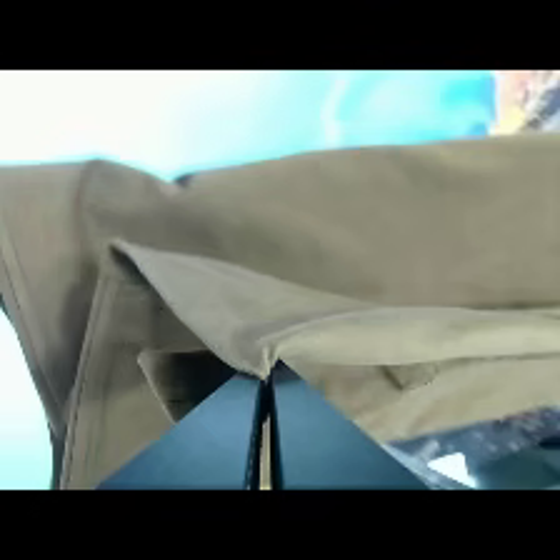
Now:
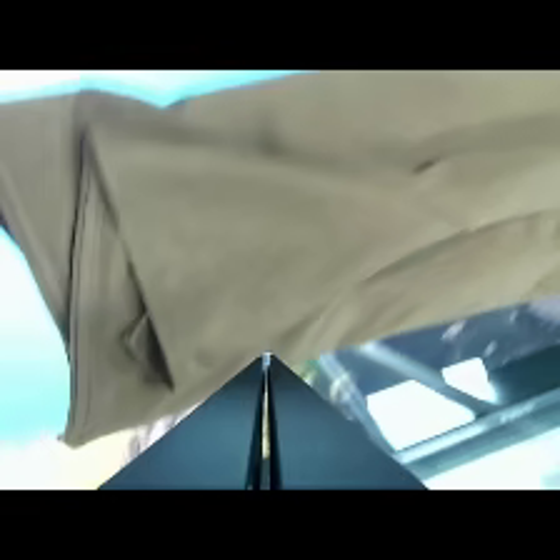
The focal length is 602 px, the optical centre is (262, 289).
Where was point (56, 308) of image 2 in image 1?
[40, 377]
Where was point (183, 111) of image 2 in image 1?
[191, 176]
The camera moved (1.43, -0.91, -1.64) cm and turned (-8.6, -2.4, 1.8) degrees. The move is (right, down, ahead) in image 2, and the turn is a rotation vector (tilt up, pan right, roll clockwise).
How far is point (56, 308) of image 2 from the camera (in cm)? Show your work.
In image 1: (40, 377)
Lens distortion: small
Corrected for the turn = (40, 377) rotated by (8.6, 2.4, -1.8) degrees = (72, 292)
Parallax in x = 72 - 56 = 16 px
Pixels from centre = 72 - 262 = -190 px
Depth = (focal length * move right - pixels from centre * move ahead) / parallax = (602 * 1.43 - (-190) * (-1.64)) / 16 = (860.86 - 311.6) / 16 = 549.26 / 16 = 34.3 cm
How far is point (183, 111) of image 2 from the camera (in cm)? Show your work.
In image 1: (191, 176)
Lens distortion: small
Corrected for the turn = (191, 176) rotated by (8.6, 2.4, -1.8) degrees = (209, 82)
Parallax in y = 82 - 111 = -29 px
Pixels from centre = 82 - 289 = -207 px
Depth = (focal length * move down - pixels from centre * move ahead) / parallax = (602 * (-0.91) - (-207) * (-1.64)) / (-29) = (-547.82 - 339.48) / (-29) = -887.3 / (-29) = 30.6 cm
